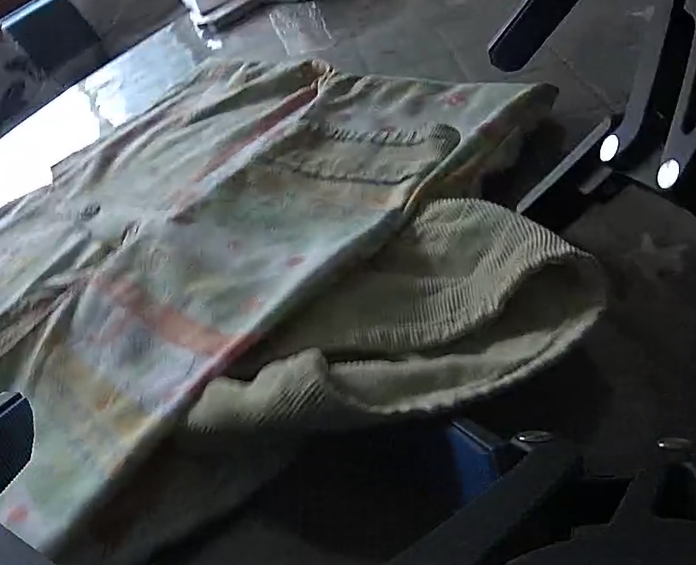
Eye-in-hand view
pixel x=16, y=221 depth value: 15.6 inches.
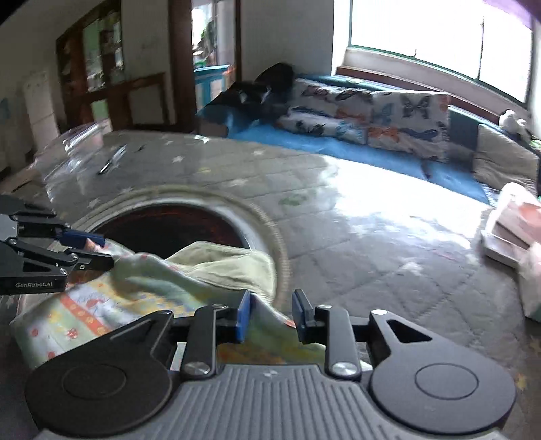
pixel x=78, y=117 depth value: 116.7 inches.
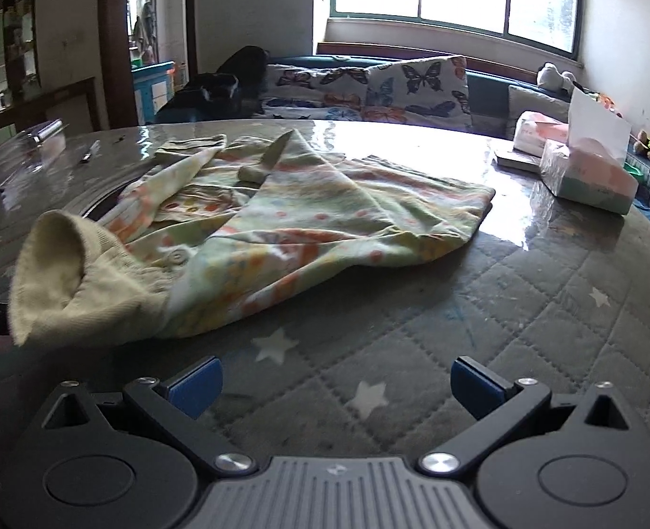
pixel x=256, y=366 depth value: 6.9 inches.
